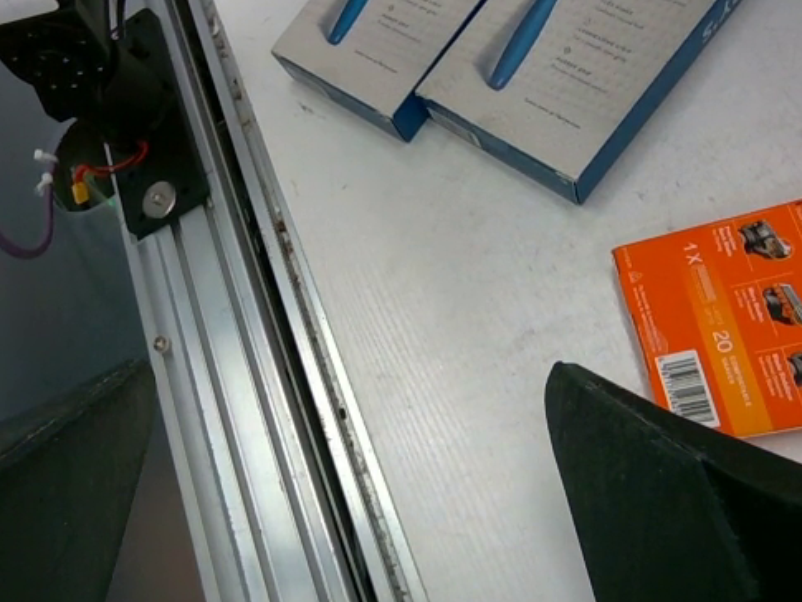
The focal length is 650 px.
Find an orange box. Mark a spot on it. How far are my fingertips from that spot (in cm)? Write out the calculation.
Where the fingertips would meet: pixel (337, 364), depth ≈ 14.9 cm
Orange box: pixel (756, 308), depth ≈ 28.7 cm
Ahead = object depth - fingertip depth = 28.7 - 14.9 = 13.8 cm
Right of the fingertips ≈ 18.3 cm
Down from the fingertips ≈ -0.7 cm
Distance = √(ahead² + right² + down²) = √(13.8² + 18.3² + (-0.7)²) = 22.9 cm
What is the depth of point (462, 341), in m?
0.36
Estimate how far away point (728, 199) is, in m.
0.33
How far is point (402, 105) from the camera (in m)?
0.38
